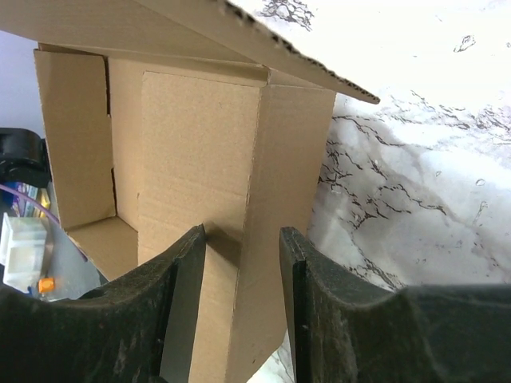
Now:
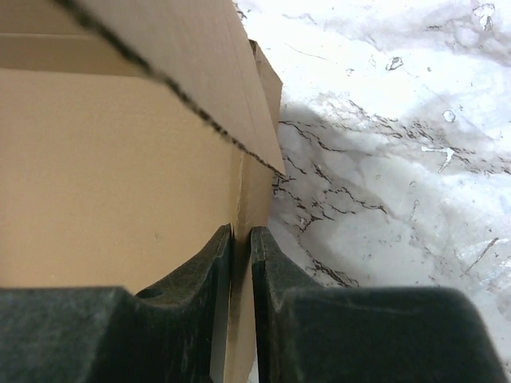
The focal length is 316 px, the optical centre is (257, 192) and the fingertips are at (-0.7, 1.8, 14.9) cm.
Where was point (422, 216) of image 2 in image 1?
[490, 221]
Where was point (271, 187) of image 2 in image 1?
[327, 182]
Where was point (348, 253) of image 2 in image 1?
[401, 255]
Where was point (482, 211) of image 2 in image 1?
out of view
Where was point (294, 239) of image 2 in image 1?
[348, 235]
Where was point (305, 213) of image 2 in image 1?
[359, 210]
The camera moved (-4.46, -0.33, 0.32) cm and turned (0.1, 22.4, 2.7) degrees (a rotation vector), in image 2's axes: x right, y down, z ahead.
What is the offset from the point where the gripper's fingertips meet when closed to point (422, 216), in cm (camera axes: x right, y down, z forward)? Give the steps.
Match in image 1: (490, 221)
Lens distortion: small
With the camera's turn undone = (490, 221) rotated by (-0.1, -22.4, -2.7) degrees = (337, 210)
Shift in x = 337 - 422 = -85 px
Pixels from centre = 337 - 257 = 80 px
Depth = (focal length * move right - pixels from centre * move ahead) / shift = (316 * (-4.46) - 80 * 0.32) / (-85) = (-1409.36 - 25.6) / (-85) = -1434.96 / (-85) = 16.9 cm
Right of the camera ≈ 9.0 cm
Down from the camera ≈ 1.3 cm
From the fingertips = (right, down, depth) - fingertips = (9.0, 1.3, 16.9) - (-0.7, 1.8, 14.9) = (9.7, -0.5, 2.0) cm
Between the fingers? no
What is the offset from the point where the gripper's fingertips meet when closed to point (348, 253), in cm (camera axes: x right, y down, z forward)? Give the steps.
Match in image 1: (401, 255)
Lens distortion: small
With the camera's turn undone = (401, 255) rotated by (-0.1, -22.4, -2.7) degrees = (271, 246)
Shift in x = 271 - 348 = -77 px
Pixels from centre = 271 - 257 = 14 px
Depth = (focal length * move right - pixels from centre * move ahead) / shift = (316 * (-4.46) - 14 * 0.32) / (-77) = (-1409.36 - 4.48) / (-77) = -1413.84 / (-77) = 18.4 cm
Right of the camera = (x - centre x) * depth / focal length = (348 - 257) * 18.4 / 316 = 5.3 cm
Down from the camera = (y - centre y) * depth / focal length = (253 - 192) * 18.4 / 316 = 3.6 cm
From the fingertips = (right, down, depth) - fingertips = (5.3, 3.6, 18.4) - (-0.7, 1.8, 14.9) = (6.0, 1.8, 3.5) cm
Between the fingers? no
